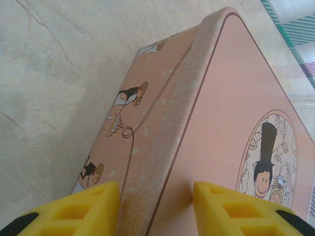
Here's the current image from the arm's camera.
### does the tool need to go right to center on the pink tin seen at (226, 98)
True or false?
true

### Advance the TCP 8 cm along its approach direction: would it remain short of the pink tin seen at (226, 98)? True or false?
false

